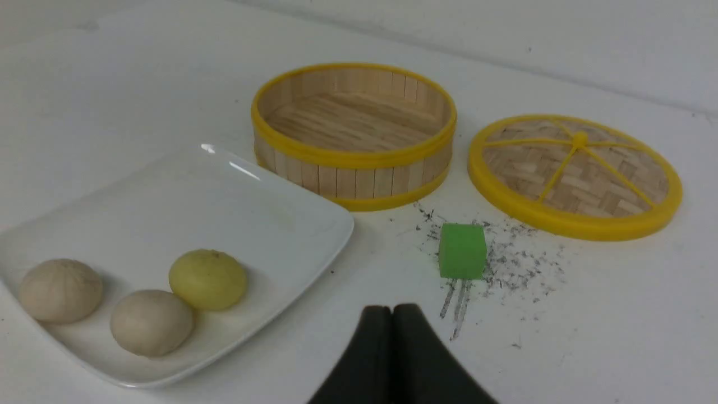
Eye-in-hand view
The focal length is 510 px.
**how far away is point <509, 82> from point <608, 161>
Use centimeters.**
27.1 cm

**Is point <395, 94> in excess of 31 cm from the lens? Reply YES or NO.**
YES

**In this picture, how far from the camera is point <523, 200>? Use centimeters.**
49.2 cm

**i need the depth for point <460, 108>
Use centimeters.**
68.5 cm

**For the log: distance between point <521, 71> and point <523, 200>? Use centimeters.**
36.7 cm

